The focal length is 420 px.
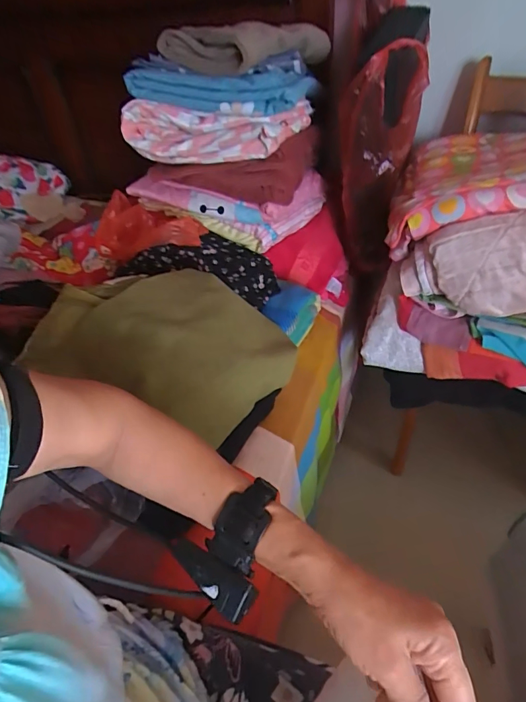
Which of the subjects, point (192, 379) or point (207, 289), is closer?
point (192, 379)

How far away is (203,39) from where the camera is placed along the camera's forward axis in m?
0.664

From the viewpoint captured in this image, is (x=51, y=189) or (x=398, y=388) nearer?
(x=398, y=388)

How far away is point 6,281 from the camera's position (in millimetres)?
635

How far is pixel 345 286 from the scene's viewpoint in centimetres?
88.4

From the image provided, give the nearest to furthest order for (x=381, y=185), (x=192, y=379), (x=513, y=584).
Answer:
(x=192, y=379)
(x=513, y=584)
(x=381, y=185)

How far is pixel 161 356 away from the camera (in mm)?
505

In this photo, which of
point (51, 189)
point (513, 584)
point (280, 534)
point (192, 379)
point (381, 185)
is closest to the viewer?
point (280, 534)

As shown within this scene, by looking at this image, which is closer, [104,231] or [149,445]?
[149,445]

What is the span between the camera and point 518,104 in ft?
2.883

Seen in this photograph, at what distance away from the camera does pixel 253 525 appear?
0.308 meters

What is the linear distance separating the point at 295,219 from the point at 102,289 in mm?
433

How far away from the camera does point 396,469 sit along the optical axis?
3.809ft

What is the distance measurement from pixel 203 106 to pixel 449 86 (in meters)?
0.679

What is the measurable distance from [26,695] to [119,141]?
3.476 feet

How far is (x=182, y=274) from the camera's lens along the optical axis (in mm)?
654

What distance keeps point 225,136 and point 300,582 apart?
2.363 feet

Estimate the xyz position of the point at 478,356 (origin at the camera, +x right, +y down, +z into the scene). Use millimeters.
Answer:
(344, 9, 667)

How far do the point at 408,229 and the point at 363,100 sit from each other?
205 mm

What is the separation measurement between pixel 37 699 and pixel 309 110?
0.906 metres

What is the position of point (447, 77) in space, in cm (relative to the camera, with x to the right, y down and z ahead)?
(44.9, -66.7, 102.1)

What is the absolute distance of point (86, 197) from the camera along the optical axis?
4.304 feet

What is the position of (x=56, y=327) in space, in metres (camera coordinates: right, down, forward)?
(-0.269, -0.031, 0.545)
